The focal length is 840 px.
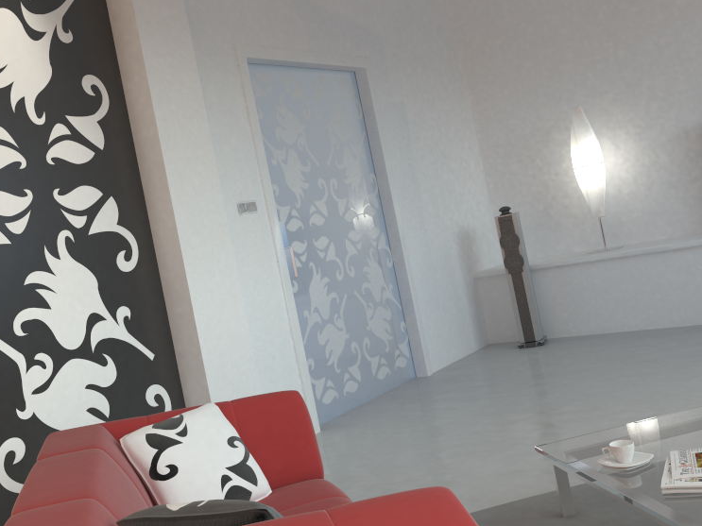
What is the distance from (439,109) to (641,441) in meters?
4.90

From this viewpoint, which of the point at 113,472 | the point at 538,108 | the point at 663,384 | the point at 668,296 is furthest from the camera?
the point at 538,108

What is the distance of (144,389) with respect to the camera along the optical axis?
434 cm

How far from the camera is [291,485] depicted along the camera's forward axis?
9.66 feet

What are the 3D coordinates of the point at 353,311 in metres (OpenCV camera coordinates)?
(0.02, 0.35, 6.13)

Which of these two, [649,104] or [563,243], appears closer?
[649,104]

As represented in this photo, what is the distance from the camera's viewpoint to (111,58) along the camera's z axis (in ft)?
14.6

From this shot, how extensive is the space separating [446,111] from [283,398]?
16.3 ft

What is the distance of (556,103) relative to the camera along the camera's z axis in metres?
7.57

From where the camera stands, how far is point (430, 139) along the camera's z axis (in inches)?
286

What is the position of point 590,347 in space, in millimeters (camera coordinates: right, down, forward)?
(1833, 640, 6550)

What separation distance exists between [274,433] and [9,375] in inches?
56.6

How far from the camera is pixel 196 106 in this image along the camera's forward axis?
183 inches

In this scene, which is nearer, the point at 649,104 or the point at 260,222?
the point at 260,222

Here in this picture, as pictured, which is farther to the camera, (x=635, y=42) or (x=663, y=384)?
(x=635, y=42)

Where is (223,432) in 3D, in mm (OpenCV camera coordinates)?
(-440, 585, 2897)

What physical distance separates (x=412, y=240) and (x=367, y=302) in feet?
2.56

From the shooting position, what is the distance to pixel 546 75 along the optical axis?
7580 mm

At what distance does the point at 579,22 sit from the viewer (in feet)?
24.1

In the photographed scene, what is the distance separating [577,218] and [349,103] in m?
2.49

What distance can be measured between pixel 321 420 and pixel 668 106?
395 cm

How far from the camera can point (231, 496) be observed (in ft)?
9.03

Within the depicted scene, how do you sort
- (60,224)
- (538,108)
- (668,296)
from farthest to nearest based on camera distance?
(538,108) → (668,296) → (60,224)
